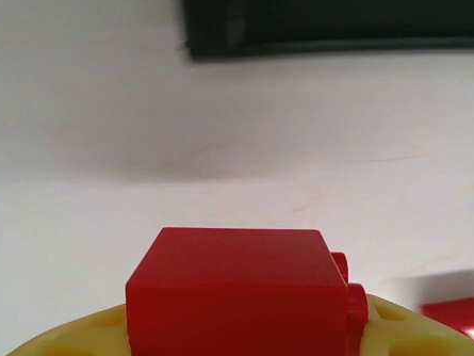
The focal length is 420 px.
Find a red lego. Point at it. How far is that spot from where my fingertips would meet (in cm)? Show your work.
Where the fingertips would meet: pixel (249, 323), depth ≈ 9.4 cm
Red lego: pixel (247, 320), depth ≈ 6.6 cm
Ahead = object depth - fingertip depth = 6.6 - 9.4 = -2.8 cm
Right of the fingertips ≈ -0.1 cm
Down from the fingertips ≈ -1.1 cm
Straight-line distance = √(ahead² + right² + down²) = √((-2.8)² + (-0.1)² + (-1.1)²) = 3.0 cm
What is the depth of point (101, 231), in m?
0.16
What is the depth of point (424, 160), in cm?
15.9
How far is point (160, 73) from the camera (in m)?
0.15
